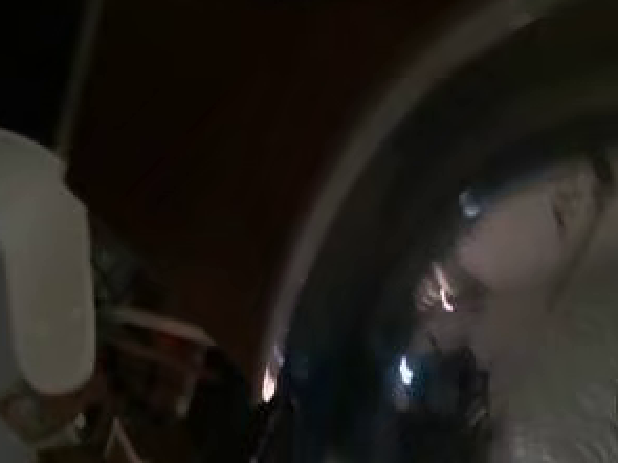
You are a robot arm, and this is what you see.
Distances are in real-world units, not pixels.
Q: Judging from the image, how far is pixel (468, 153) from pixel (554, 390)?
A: 4.7 cm
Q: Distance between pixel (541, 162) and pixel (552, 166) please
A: 0.2 cm
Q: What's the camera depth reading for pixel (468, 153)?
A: 16.1 cm
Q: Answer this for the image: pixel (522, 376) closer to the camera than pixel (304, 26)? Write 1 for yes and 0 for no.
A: 1
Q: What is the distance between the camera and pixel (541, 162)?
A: 15.4 cm
